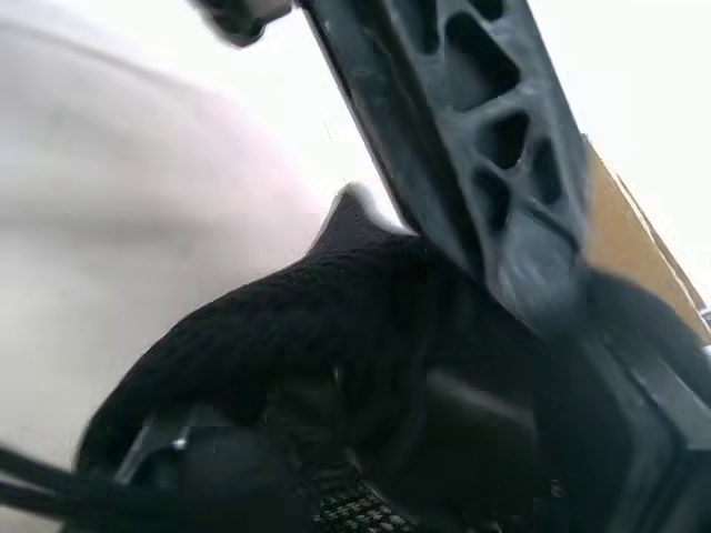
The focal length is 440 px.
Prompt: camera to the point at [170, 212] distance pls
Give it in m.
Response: Roughly 0.191 meters.

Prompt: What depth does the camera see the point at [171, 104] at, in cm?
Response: Maybe 22.3 centimeters.

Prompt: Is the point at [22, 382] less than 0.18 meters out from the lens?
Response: Yes

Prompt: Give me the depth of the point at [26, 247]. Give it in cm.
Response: Around 14.5 centimeters.

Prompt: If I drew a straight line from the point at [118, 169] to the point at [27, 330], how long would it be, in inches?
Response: I'd say 3.1 inches.

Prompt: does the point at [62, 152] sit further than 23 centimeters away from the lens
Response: No

